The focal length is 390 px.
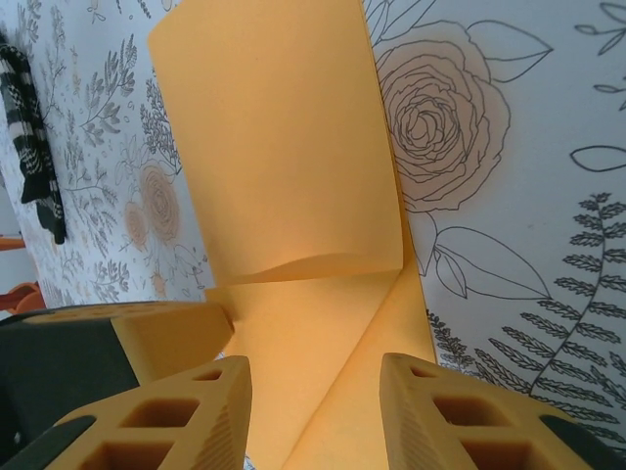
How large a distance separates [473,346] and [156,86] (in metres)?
0.158

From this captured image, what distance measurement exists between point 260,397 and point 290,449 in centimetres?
2.5

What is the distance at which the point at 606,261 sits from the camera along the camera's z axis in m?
0.068

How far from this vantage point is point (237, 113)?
0.130 meters

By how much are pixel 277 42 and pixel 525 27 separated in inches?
2.62

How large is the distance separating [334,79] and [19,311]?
0.690 m

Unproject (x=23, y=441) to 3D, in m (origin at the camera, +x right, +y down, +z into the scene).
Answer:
(-0.085, 0.060, 0.112)

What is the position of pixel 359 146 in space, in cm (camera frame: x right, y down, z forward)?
(1.2, -2.3, 9.9)

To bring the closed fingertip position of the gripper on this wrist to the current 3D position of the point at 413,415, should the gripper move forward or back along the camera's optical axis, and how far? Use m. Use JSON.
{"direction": "back", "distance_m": 0.027}

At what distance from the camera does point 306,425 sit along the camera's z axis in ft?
0.487

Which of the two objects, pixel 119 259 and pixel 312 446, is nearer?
pixel 312 446

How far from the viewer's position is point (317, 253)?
11.9cm

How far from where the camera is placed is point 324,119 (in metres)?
0.105

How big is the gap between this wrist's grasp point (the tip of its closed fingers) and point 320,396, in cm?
4.9

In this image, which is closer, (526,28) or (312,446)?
(526,28)

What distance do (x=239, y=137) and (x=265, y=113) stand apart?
1.7 centimetres

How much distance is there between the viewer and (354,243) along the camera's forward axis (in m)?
0.108

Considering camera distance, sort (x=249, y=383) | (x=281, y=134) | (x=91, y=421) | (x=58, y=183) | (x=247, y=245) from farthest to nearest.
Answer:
(x=58, y=183) → (x=247, y=245) → (x=281, y=134) → (x=249, y=383) → (x=91, y=421)

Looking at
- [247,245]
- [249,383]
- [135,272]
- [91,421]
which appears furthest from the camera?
[135,272]

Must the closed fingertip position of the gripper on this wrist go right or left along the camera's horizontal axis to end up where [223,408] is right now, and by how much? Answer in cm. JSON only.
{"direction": "left", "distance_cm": 1.7}

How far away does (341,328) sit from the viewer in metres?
0.120

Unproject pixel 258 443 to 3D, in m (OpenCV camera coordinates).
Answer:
(-0.026, 0.098, 0.180)

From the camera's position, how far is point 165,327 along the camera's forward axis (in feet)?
0.407

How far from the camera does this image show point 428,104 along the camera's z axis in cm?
8.4

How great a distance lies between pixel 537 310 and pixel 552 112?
39 mm

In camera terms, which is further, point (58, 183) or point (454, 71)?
point (58, 183)

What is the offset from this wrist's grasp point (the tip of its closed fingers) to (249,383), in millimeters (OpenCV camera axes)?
(-16, 2, 1)
